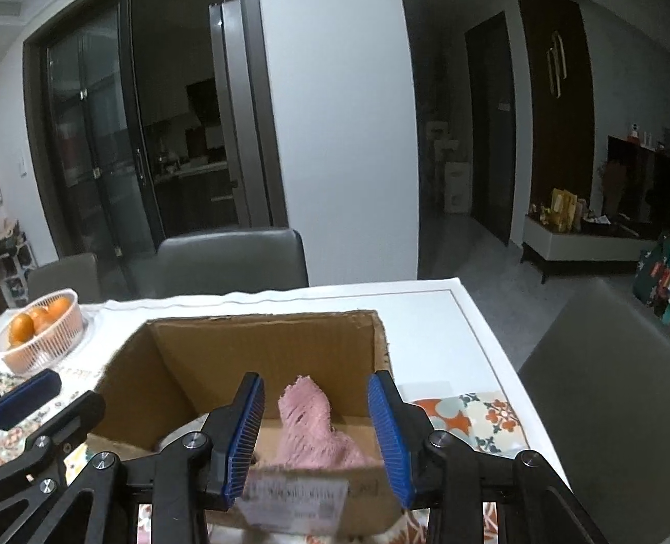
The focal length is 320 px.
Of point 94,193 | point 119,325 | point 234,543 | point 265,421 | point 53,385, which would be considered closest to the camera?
point 53,385

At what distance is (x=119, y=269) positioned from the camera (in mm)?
1620

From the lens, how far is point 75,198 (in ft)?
4.632

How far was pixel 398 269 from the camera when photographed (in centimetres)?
149.0

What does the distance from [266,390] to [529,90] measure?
8.160 feet

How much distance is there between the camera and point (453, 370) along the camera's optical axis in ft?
1.261

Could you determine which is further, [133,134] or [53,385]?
[133,134]

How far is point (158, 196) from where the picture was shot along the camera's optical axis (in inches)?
58.35

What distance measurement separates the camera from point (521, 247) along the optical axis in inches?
87.67

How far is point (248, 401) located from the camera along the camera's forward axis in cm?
9.6

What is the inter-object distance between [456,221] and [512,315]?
1697 millimetres

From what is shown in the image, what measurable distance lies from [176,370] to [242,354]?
0.289 ft

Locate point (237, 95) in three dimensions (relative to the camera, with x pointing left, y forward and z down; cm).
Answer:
(44.2, 128.2, -84.4)

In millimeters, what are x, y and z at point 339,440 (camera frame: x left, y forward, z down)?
(-5, 249, 147)

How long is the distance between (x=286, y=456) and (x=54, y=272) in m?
0.889

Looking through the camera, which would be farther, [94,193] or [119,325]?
[94,193]

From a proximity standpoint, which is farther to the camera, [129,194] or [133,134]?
[129,194]

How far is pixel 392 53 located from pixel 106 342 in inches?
53.32

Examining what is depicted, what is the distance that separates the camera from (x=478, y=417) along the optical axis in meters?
0.310

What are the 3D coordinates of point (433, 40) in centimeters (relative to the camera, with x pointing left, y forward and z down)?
(-116.7, 282.8, -268.9)

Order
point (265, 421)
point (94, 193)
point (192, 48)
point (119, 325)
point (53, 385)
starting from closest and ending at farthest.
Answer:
1. point (53, 385)
2. point (265, 421)
3. point (119, 325)
4. point (94, 193)
5. point (192, 48)

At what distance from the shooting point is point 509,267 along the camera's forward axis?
85.31 inches
